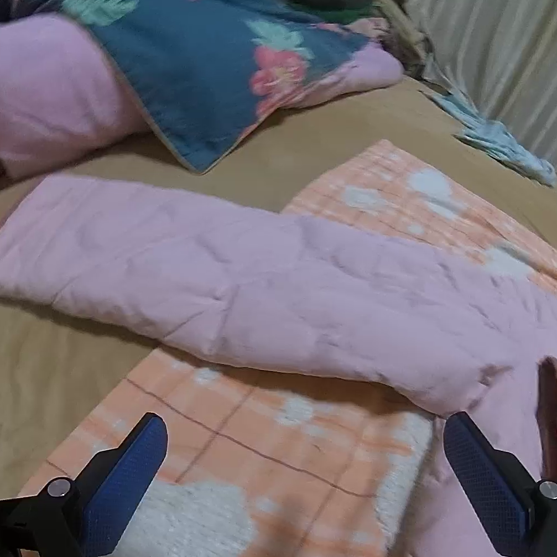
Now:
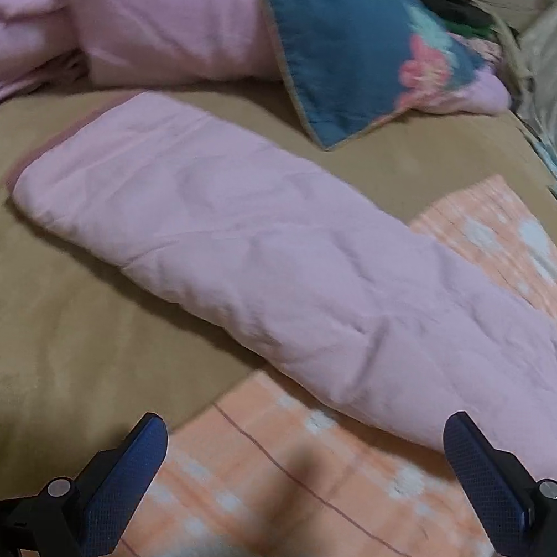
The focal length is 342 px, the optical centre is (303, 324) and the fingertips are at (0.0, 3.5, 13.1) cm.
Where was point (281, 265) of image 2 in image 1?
[150, 270]
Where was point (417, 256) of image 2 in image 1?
[279, 232]
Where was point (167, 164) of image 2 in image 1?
[70, 226]
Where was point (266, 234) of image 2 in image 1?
[140, 253]
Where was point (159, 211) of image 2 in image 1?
[67, 260]
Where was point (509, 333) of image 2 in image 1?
[377, 268]
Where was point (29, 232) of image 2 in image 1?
out of view
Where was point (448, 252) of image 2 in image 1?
[316, 221]
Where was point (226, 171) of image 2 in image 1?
[111, 219]
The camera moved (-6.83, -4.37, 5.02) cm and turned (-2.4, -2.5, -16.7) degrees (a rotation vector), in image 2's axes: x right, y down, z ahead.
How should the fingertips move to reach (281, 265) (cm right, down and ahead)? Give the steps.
Match in image 1: (150, 270)
Lens distortion: too large to triangulate
Depth by eye ≈ 16.8 cm
Right of the camera = (x - centre x) · depth / focal length = (281 - 303) · 16.8 / 342 = -1.1 cm
Down from the camera = (y - centre y) · depth / focal length = (265 - 324) · 16.8 / 342 = -2.9 cm
Offset = (right, down, depth) - fingertips = (-1.1, -2.9, 16.8) - (0.0, 3.5, 13.1) = (-1.1, -6.4, 3.7) cm
Would the fingertips close on that exact spot? no
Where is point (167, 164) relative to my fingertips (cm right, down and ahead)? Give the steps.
Match in image 1: (70, 226)
Lens distortion: too large to triangulate
Depth by eye ≈ 17.5 cm
Right of the camera ≈ -8.1 cm
Down from the camera ≈ -9.5 cm
Offset = (right, down, depth) - fingertips = (-8.1, -9.5, 17.5) - (0.0, 3.5, 13.1) = (-8.1, -13.0, 4.4) cm
Would the fingertips close on that exact spot? no
